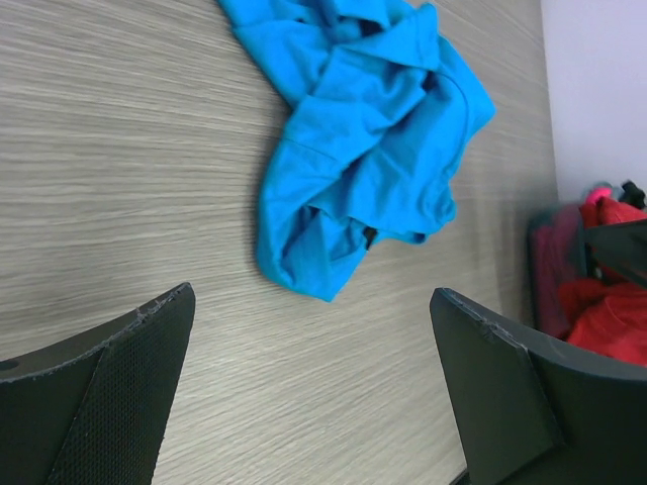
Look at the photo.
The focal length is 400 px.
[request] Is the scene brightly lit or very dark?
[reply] Brightly lit
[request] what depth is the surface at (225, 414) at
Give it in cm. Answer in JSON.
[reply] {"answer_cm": 22.7}
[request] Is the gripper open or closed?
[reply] Open
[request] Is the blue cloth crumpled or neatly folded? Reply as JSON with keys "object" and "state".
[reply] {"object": "blue cloth", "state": "crumpled"}
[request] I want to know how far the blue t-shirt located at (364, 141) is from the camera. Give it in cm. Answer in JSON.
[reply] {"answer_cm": 27.1}
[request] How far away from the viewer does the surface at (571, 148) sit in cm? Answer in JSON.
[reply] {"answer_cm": 69.9}
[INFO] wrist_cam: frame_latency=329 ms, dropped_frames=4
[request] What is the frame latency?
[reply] 329 ms
